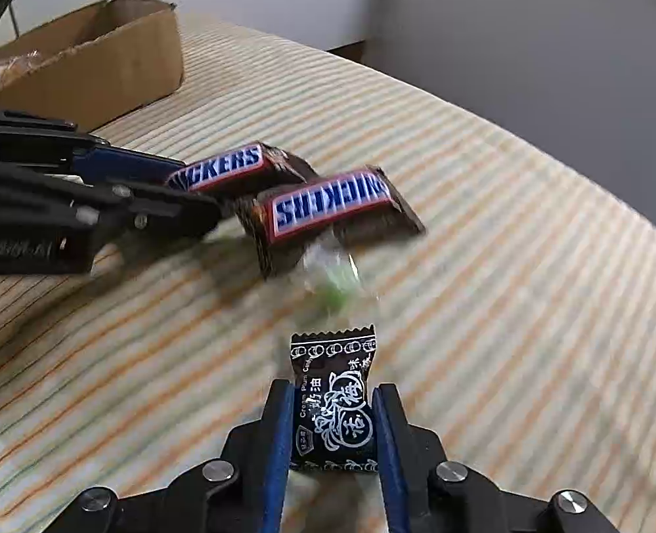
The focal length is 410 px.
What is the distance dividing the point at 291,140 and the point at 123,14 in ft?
0.781

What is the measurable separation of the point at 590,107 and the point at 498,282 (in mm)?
533

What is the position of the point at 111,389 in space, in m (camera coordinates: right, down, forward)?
(-0.071, 0.039, 0.114)

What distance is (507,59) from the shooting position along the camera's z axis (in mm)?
542

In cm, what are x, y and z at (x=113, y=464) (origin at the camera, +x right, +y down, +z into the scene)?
(-6.5, 5.9, 9.9)

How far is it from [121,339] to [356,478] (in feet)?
0.299

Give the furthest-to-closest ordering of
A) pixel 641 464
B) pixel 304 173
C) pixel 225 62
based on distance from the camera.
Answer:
1. pixel 225 62
2. pixel 304 173
3. pixel 641 464

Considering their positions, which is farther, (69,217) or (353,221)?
(353,221)

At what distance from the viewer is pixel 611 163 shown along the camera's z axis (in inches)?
19.83

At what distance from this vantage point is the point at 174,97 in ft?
0.802

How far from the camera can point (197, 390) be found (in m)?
0.117

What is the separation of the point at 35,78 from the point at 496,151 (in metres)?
0.270

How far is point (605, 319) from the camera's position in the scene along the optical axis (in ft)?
0.452

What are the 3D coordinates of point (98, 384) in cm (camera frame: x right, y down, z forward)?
(-7.7, 3.8, 11.5)

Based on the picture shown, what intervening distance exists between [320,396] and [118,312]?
0.267 ft

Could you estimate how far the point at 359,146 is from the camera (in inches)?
8.04

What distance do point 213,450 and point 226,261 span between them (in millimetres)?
72

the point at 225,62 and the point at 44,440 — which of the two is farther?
the point at 225,62

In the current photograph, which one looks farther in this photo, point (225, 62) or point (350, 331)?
point (225, 62)

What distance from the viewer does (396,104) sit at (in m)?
0.236

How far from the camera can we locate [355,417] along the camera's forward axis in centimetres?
10.7

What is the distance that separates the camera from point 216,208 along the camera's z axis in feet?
0.511

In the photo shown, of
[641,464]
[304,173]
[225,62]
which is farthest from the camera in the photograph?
[225,62]
